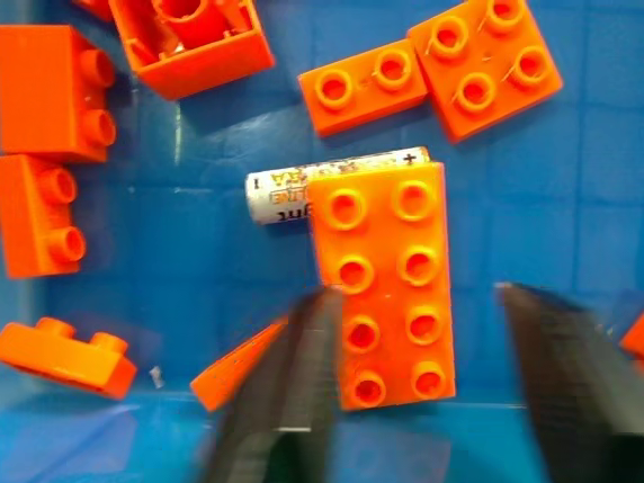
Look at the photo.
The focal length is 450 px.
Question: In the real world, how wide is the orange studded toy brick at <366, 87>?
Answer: 1.7 centimeters

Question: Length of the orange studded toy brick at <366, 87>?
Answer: 3.2 centimeters

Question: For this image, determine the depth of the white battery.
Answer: 11.4 centimeters

